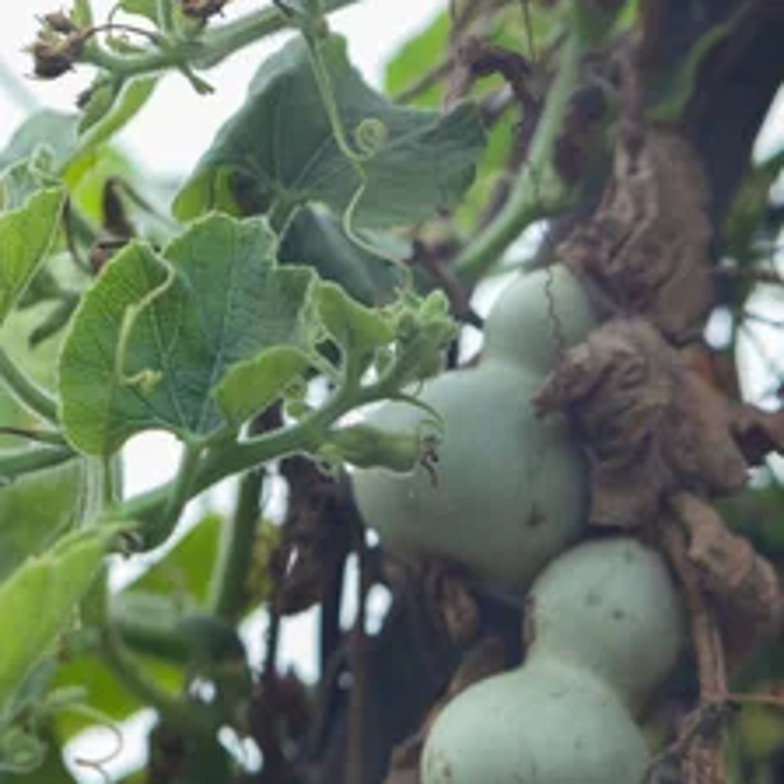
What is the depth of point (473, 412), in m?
1.975
